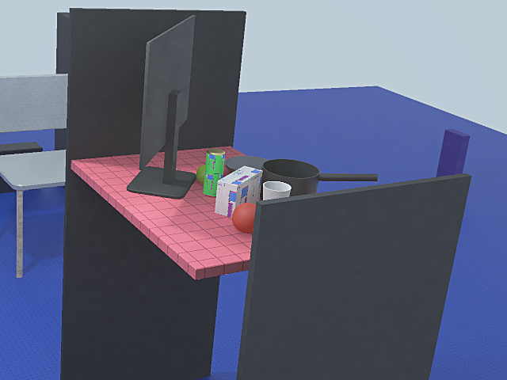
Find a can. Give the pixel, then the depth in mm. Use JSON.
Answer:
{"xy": [213, 171], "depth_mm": 2290}

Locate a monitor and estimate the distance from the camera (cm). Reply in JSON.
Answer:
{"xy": [165, 112], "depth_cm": 225.9}

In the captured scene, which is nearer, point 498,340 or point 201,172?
point 201,172

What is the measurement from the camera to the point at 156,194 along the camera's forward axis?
2.28 meters

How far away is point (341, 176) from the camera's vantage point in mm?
2300

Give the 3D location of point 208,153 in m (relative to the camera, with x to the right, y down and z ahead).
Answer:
(-0.127, -0.104, 2.282)

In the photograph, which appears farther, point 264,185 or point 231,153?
point 231,153

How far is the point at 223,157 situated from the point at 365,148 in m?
4.12

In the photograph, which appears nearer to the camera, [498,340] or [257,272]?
[257,272]

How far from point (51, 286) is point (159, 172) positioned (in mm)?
1475

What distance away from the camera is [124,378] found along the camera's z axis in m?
2.91

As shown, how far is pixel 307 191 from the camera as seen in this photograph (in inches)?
90.39

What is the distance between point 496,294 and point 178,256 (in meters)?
2.58

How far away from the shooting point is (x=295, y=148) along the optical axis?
6.09 metres

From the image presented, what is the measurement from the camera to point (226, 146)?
2.80 meters

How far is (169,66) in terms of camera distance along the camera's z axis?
2.23 metres

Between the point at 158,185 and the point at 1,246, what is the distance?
1.95m

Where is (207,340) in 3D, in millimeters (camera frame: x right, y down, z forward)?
(-173, 570, 3064)

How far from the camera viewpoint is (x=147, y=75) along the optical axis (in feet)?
6.58
